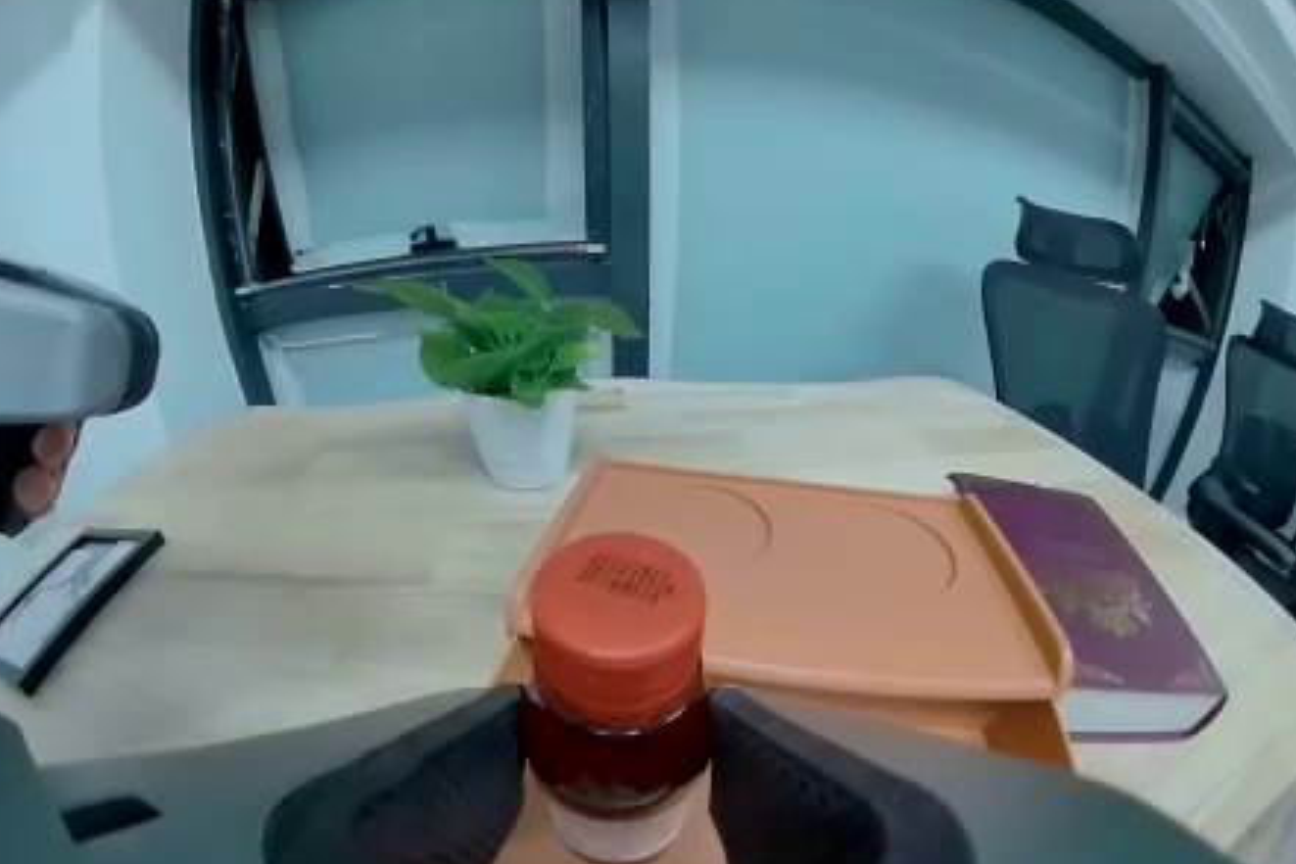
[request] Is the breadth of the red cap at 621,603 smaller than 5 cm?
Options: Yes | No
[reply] Yes
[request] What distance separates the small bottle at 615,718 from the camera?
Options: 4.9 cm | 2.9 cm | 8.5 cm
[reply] 8.5 cm
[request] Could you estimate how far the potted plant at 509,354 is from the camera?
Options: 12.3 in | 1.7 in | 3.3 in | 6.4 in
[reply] 12.3 in
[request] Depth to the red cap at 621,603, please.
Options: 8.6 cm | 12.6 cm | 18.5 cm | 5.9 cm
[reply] 8.6 cm
